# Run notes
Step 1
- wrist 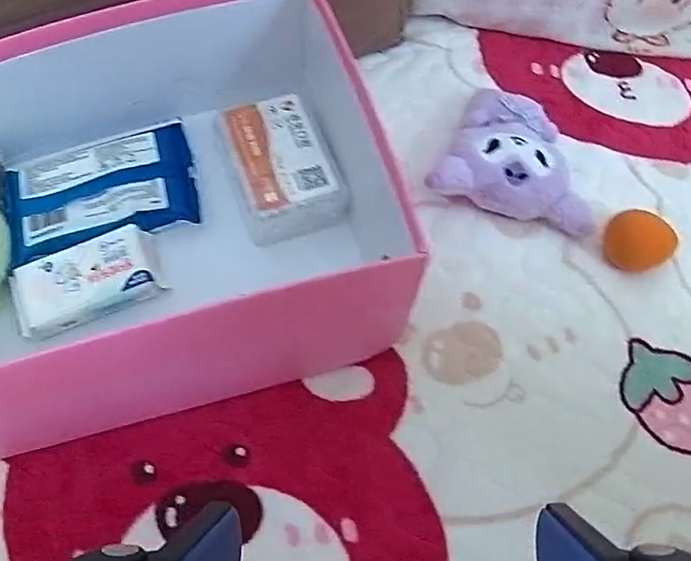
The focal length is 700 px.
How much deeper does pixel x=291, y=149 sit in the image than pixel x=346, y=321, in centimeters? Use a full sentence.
Behind pixel x=346, y=321, at a greater camera distance, sits pixel x=291, y=149, by 8.5 cm.

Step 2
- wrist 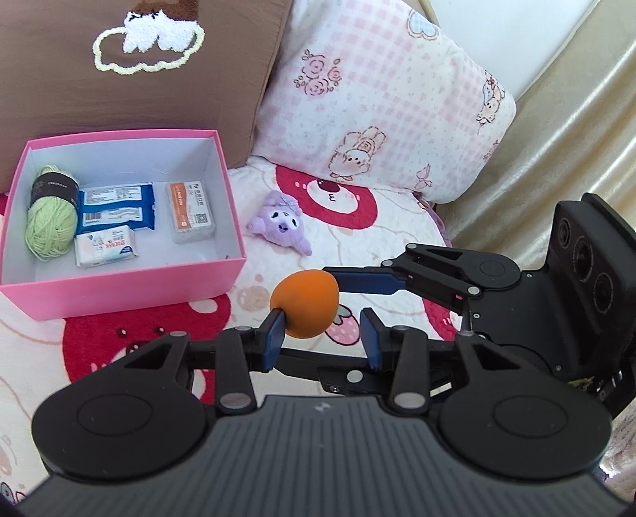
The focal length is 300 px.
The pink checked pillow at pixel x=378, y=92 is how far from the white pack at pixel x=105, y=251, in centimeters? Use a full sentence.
Between the white pack at pixel x=105, y=251 and the pink checked pillow at pixel x=378, y=92, the distance is 49.5 cm.

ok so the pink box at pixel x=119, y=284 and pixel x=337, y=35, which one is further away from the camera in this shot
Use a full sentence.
In terms of distance to the camera, between the pink box at pixel x=119, y=284 and pixel x=337, y=35 the larger belongs to pixel x=337, y=35.

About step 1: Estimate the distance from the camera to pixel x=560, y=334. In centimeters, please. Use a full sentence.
Judging by eye, pixel x=560, y=334 is 40.6 cm from the camera.

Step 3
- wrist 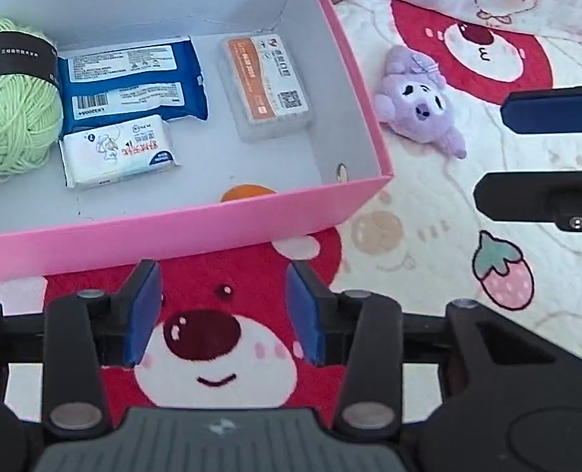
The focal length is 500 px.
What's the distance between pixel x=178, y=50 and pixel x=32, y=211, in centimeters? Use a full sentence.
The distance of pixel x=178, y=50 from pixel x=32, y=211 is about 18.4 cm.

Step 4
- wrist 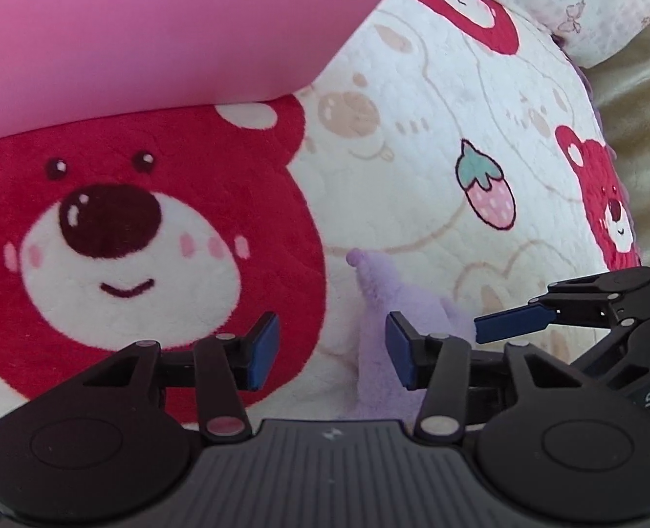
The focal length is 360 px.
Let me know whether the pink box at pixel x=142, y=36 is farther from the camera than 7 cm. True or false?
true

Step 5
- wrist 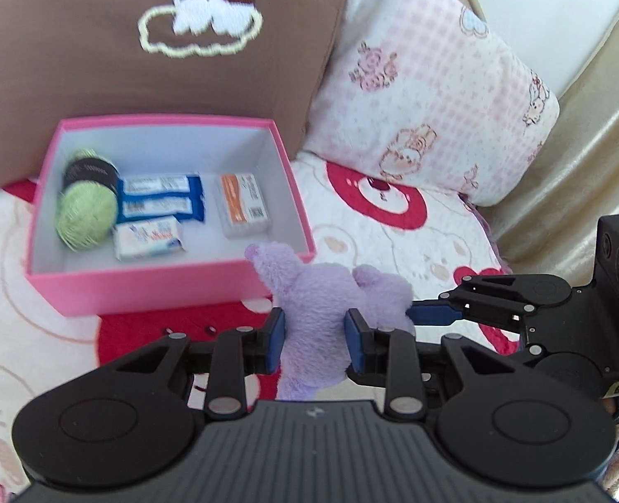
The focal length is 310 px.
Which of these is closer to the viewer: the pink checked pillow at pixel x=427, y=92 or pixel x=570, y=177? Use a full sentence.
In this photo, of the pink checked pillow at pixel x=427, y=92 and pixel x=570, y=177, the one closer to the camera is the pink checked pillow at pixel x=427, y=92.

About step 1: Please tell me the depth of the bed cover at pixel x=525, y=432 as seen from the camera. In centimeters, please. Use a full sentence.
Relative to the camera, the bed cover at pixel x=525, y=432 sits at a depth of 37.6 cm.

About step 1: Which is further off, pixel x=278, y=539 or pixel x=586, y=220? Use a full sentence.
Looking at pixel x=278, y=539 and pixel x=586, y=220, the one further back is pixel x=586, y=220.

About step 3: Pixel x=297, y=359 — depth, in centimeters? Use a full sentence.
The depth of pixel x=297, y=359 is 36.9 cm.

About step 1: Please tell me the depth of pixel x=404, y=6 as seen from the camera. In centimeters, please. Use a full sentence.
Measured from the camera, pixel x=404, y=6 is 48.6 cm away.

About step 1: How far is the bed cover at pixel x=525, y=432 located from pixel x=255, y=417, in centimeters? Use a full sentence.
Measured point to point, the bed cover at pixel x=525, y=432 and pixel x=255, y=417 are 15.0 cm apart.

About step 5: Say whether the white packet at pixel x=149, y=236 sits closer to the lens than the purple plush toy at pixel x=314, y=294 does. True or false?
false

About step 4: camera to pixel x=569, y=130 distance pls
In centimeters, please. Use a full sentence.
In camera coordinates, pixel x=569, y=130 has a depth of 38.1 cm.

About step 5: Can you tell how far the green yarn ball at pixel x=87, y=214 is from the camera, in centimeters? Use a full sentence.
The green yarn ball at pixel x=87, y=214 is at a depth of 27.0 cm.

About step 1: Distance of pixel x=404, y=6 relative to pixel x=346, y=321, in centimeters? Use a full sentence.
Pixel x=346, y=321 and pixel x=404, y=6 are 27.6 cm apart.

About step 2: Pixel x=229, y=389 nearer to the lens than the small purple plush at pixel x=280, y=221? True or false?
true

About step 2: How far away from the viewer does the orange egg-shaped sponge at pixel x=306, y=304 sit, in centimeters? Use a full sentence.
The photo places the orange egg-shaped sponge at pixel x=306, y=304 at a depth of 15.4 cm.

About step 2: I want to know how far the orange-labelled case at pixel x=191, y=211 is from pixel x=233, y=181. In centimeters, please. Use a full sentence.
The real-world distance between the orange-labelled case at pixel x=191, y=211 and pixel x=233, y=181 is approximately 12.4 cm.

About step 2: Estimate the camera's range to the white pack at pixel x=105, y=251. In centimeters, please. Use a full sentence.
The camera sees the white pack at pixel x=105, y=251 at a depth of 30.6 cm.

